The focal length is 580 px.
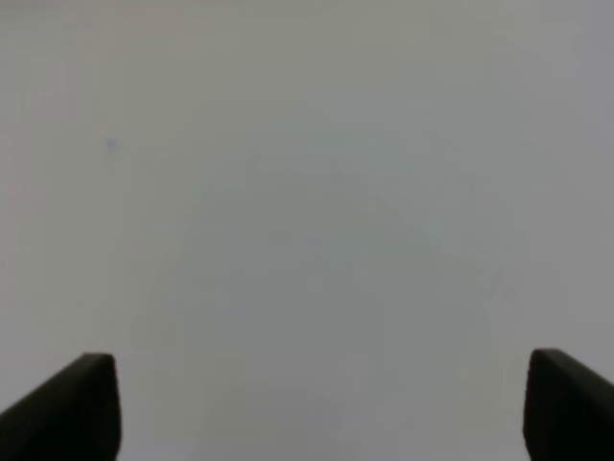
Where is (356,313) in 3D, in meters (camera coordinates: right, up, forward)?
(0.032, -0.051, 0.371)

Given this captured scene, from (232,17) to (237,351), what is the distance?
234 millimetres

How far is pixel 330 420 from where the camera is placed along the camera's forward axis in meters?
0.353

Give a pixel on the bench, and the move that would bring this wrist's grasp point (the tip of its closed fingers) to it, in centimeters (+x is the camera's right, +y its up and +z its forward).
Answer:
[308,192], offset (-0.3, 5.9, 26.9)

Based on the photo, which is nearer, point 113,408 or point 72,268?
point 113,408

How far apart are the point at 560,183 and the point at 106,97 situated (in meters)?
0.317

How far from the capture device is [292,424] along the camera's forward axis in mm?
351

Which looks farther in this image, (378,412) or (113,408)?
(378,412)

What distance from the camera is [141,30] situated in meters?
0.408

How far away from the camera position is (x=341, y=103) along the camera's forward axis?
1.336ft

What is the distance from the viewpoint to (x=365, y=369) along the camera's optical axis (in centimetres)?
36.2

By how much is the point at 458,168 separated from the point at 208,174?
171 millimetres

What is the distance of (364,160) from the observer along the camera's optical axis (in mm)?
398

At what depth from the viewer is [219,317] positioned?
0.365 m

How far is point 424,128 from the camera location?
0.407m

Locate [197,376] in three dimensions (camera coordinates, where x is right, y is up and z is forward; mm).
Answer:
(-66, -87, 355)

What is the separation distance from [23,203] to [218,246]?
0.416 feet
